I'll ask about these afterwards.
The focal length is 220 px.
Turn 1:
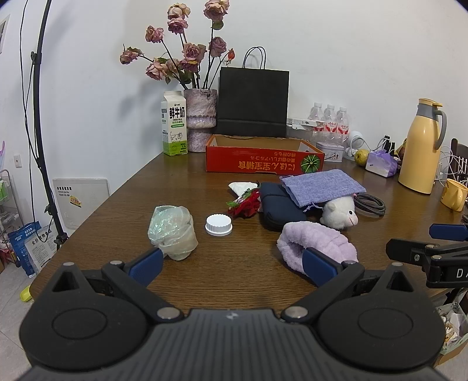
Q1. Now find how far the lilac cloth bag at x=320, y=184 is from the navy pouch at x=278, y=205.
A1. Around 3.8 inches.

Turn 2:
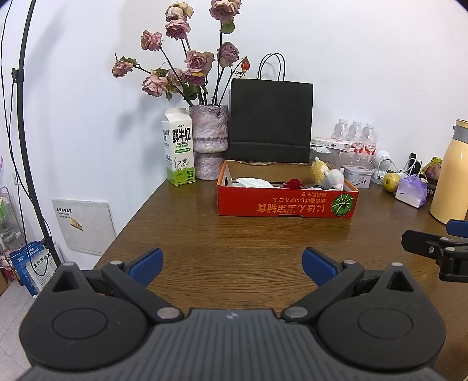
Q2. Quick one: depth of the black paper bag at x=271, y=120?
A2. Around 24.7 inches.

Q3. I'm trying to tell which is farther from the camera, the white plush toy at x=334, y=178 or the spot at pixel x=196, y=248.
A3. The white plush toy at x=334, y=178.

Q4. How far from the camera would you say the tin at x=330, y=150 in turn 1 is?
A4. Around 30.3 inches.

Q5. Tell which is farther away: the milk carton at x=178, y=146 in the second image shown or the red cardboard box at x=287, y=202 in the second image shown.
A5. The milk carton.

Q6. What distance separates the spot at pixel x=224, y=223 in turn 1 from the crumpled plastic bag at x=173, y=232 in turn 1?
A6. Around 3.8 inches.

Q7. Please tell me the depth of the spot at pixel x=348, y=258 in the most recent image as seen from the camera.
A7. Around 13.5 inches.

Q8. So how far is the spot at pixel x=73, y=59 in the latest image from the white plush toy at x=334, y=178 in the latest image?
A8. Around 43.9 inches.

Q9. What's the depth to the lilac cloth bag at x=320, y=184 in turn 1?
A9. Around 14.7 inches.

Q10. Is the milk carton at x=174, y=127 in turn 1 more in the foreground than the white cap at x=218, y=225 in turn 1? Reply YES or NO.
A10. NO.

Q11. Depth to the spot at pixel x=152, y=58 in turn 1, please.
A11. Around 29.4 inches.

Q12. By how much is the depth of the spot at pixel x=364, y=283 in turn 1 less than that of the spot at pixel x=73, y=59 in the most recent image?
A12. 21.5 inches.

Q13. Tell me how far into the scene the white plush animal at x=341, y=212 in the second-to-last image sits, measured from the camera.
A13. Around 12.5 inches.

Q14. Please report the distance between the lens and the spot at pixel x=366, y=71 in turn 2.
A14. Around 24.5 inches.

